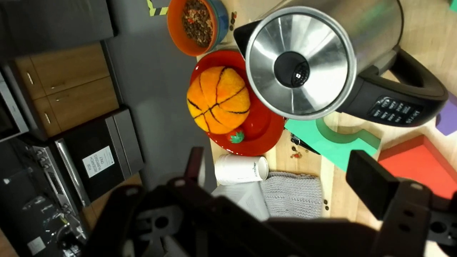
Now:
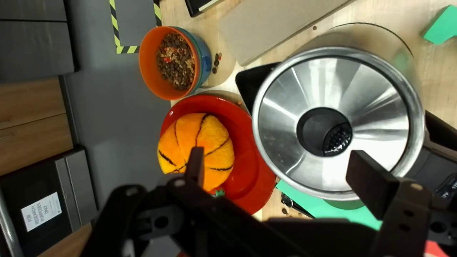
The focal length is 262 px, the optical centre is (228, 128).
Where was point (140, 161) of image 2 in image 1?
[177, 119]
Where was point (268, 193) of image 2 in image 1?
[279, 133]
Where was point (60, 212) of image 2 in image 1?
[113, 162]
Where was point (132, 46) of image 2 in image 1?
[163, 7]
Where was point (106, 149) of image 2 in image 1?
[147, 107]
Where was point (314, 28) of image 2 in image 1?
out of view
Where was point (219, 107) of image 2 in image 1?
[236, 60]
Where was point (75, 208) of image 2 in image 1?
[125, 160]
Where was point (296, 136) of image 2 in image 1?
[274, 74]
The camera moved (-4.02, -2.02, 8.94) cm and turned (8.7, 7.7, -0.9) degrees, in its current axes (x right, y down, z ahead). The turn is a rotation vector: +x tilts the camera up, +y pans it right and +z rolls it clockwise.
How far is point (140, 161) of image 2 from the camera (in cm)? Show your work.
Match in image 1: (177, 119)
Lens distortion: small
Corrected for the turn = (177, 119) rotated by (-8.7, -7.7, 0.9) degrees = (139, 158)
Disparity in y = 158 - 161 = -3 px, too small to triangulate
Depth by eye ≈ 213.0 cm
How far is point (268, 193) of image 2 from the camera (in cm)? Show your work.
Match in image 1: (279, 133)
Lens distortion: small
Corrected for the turn = (279, 133) rotated by (-8.7, -7.7, 0.9) degrees = (243, 173)
Disparity in x = 243 - 268 = -25 px
Pixels from centre = 243 - 228 = 15 px
Depth = (focal length · move right - pixels from centre · move ahead) / disparity = (262 · (-4.02) - 15 · 8.94) / (-25) = (-1053.24 - 134.1) / (-25) = -1187.34 / (-25) = 47.5 cm
